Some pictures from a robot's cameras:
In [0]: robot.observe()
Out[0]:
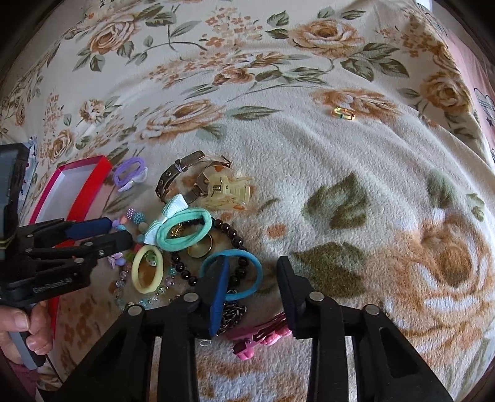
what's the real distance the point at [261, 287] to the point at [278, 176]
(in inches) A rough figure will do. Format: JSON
{"answer_in": 4}
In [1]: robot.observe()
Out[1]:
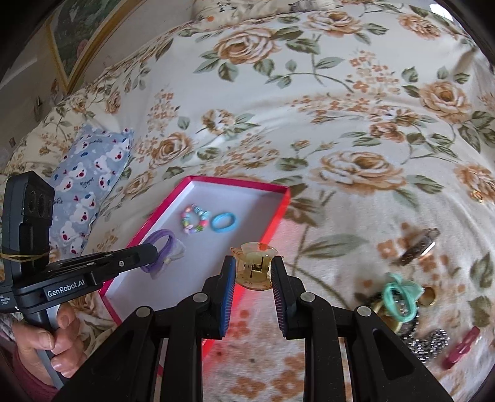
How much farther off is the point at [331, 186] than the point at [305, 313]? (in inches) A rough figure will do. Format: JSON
{"answer_in": 8}
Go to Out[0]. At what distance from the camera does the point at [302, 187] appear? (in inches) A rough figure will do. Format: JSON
{"answer_in": 6}
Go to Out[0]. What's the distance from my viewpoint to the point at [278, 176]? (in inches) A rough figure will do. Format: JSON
{"answer_in": 6}
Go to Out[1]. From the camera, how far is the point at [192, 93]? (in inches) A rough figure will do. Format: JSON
{"answer_in": 19}
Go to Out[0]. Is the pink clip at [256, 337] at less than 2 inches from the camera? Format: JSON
{"answer": false}
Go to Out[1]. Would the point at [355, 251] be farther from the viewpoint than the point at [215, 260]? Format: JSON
{"answer": false}
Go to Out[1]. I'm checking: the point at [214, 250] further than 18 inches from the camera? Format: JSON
{"answer": false}
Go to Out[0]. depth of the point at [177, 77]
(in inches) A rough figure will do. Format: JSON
{"answer_in": 14}
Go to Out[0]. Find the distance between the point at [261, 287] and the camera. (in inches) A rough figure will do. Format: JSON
{"answer_in": 5}
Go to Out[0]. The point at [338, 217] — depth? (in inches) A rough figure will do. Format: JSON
{"answer_in": 5}
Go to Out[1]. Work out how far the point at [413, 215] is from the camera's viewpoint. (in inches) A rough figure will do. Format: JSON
{"answer_in": 7}
